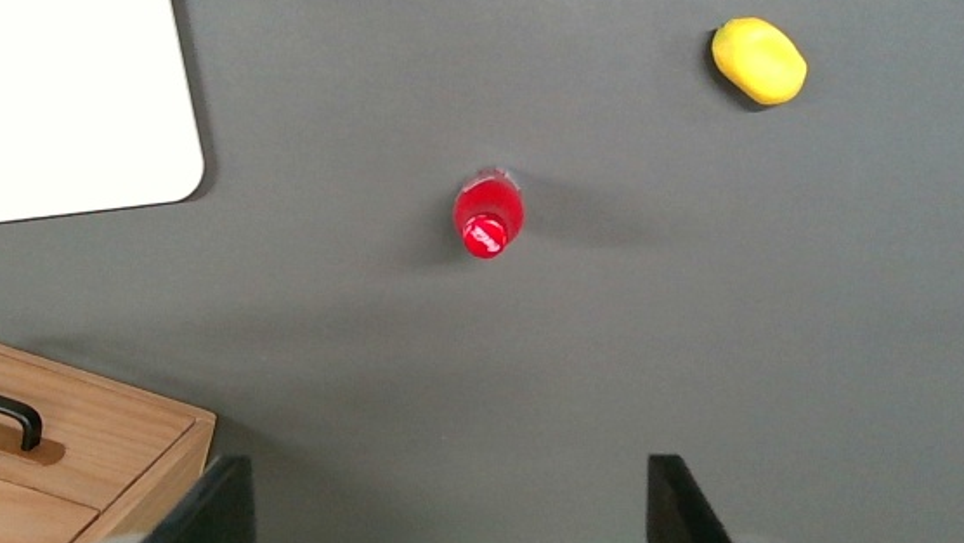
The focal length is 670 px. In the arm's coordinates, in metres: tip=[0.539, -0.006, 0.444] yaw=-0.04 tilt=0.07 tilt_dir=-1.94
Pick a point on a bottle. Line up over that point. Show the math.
Bottle: pixel (489, 215)
Spot straight below the gripper: (482, 228)
Offset right in the picture ≈ 0.005 m
Offset up in the picture ≈ 0.007 m
Picture right, in the arm's axes = (cos(yaw), sin(yaw)) = (cos(-0.04), sin(-0.04)) = (0.999, -0.040)
Picture up, in the arm's axes = (-sin(yaw), cos(yaw)) = (0.040, 0.999)
Move = offset right × picture right + offset up × picture up = 0.005 × (0.999, -0.040) + 0.007 × (0.040, 0.999) = (0.005, 0.007) m
Goal = tip + move = (0.539, -0.006) + (0.005, 0.007) = (0.544, 0.001) m
Distance to move = √(0.005² + 0.007²) = 0.009 m
Lined up to begin with (within 0.02 m)? 0.009 < 0.02, so yes
